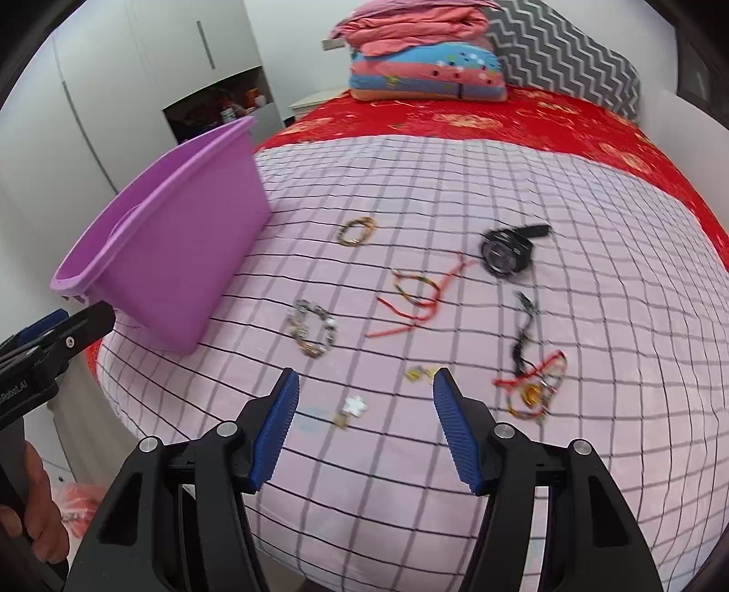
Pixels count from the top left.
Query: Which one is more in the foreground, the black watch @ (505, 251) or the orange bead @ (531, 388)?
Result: the orange bead
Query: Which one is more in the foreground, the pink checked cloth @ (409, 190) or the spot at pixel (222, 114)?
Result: the pink checked cloth @ (409, 190)
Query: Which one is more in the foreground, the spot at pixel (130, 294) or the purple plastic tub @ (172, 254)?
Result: the spot at pixel (130, 294)
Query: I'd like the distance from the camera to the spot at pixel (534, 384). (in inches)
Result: 8.8 inches
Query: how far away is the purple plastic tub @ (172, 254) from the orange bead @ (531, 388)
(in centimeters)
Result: 39.5 centimeters
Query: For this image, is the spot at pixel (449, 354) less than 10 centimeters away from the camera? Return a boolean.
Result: false
